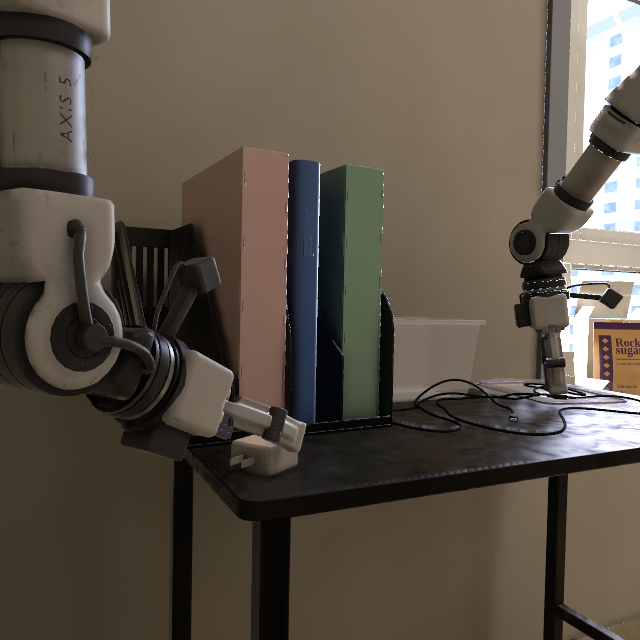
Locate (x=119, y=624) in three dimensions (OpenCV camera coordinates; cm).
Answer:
(-31.4, 47.6, 90.4)

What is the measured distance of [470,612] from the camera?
1.22 metres

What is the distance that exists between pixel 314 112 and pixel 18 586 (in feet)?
2.90

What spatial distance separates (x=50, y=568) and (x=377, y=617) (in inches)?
23.91

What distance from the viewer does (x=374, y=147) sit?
3.521 ft

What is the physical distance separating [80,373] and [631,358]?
1869 millimetres

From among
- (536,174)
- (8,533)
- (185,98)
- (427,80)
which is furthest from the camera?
(536,174)

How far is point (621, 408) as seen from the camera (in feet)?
2.87

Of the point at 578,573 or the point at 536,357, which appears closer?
the point at 536,357

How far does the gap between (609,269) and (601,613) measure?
1382 millimetres

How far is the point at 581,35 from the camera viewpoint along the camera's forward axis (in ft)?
7.20

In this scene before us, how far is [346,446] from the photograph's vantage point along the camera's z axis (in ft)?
2.00

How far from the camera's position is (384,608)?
1.12 m

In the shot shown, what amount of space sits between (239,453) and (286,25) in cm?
78.4

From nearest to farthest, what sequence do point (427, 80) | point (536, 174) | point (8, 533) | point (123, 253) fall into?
1. point (123, 253)
2. point (8, 533)
3. point (427, 80)
4. point (536, 174)

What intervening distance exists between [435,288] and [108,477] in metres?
0.68

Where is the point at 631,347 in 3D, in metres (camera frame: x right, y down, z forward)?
(0.984, 0.087, 1.827)

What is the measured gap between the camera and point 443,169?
1.14 m

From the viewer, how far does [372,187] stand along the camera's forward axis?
27.71 inches

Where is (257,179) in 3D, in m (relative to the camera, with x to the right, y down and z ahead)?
(-0.067, -0.152, 0.624)

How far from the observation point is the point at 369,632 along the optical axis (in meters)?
1.11

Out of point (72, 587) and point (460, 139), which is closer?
point (72, 587)

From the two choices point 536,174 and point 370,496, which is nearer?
point 370,496
